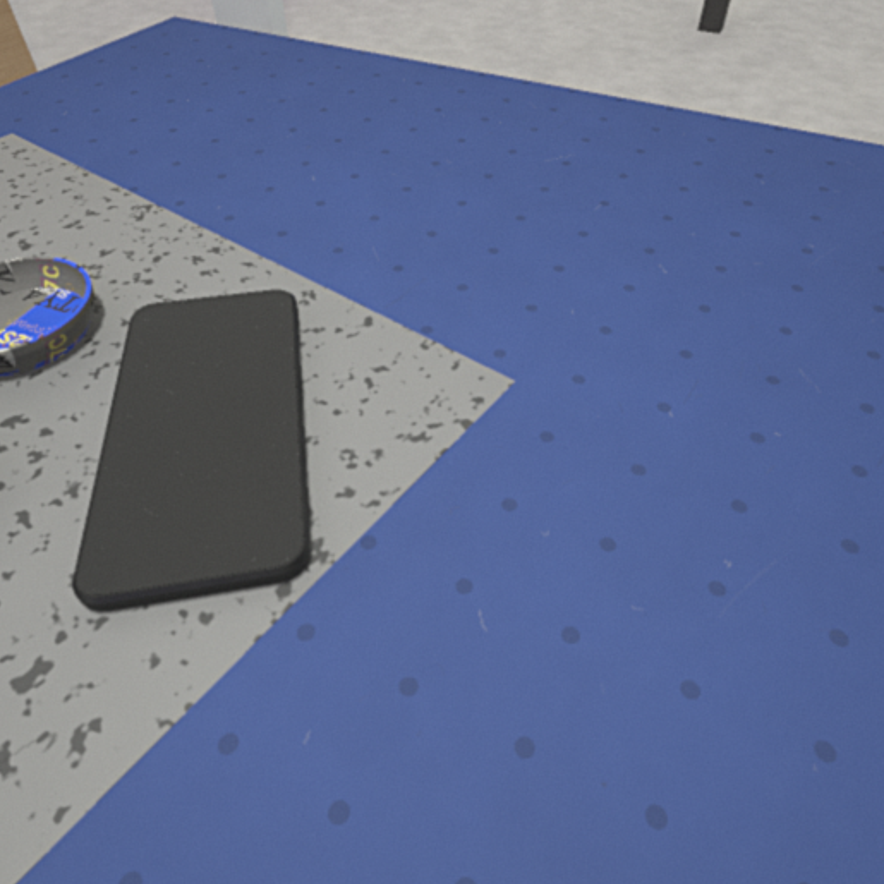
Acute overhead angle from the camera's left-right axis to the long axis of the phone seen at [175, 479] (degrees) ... 80°
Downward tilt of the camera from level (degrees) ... 49°
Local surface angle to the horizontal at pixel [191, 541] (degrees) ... 0°
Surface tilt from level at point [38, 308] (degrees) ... 0°
